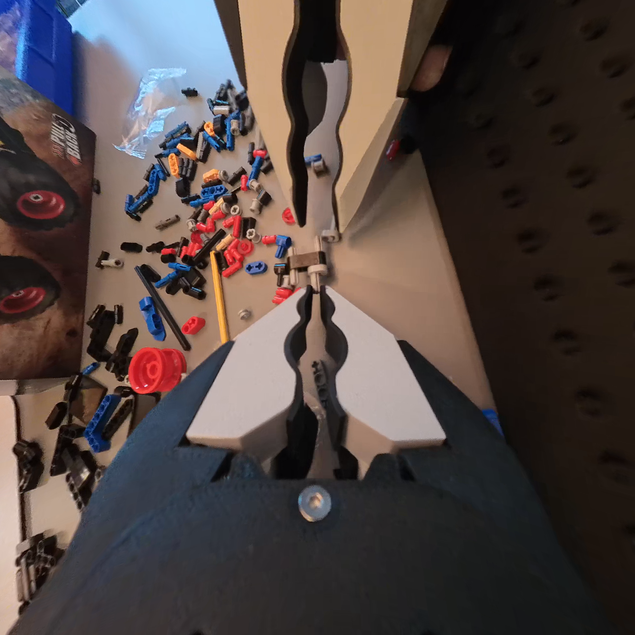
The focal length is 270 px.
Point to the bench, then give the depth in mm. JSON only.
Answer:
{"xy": [385, 275], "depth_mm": 152}

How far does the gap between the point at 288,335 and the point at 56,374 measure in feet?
0.784

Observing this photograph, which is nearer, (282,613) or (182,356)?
(282,613)

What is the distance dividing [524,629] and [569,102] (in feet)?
0.578

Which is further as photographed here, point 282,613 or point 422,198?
point 422,198

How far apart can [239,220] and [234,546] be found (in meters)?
0.189

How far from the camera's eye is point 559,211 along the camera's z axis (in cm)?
11.0

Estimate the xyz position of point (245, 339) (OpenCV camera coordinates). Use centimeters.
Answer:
(-2.6, 0.8, 9.6)

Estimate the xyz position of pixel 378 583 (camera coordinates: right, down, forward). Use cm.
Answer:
(0.9, 4.0, 4.0)

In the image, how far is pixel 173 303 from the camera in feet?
0.680

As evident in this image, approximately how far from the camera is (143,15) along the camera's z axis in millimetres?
294

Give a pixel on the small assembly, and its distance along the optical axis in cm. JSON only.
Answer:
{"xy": [307, 264], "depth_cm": 15.4}

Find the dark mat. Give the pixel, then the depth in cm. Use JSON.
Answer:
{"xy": [532, 240], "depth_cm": 11.2}

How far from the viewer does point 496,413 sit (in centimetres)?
11.9

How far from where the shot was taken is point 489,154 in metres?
0.124

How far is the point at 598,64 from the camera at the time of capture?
0.113 metres

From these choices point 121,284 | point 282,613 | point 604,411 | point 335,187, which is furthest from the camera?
point 121,284

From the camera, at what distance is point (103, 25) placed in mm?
324

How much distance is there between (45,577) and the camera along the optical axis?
203mm

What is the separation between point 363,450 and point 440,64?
0.161 m
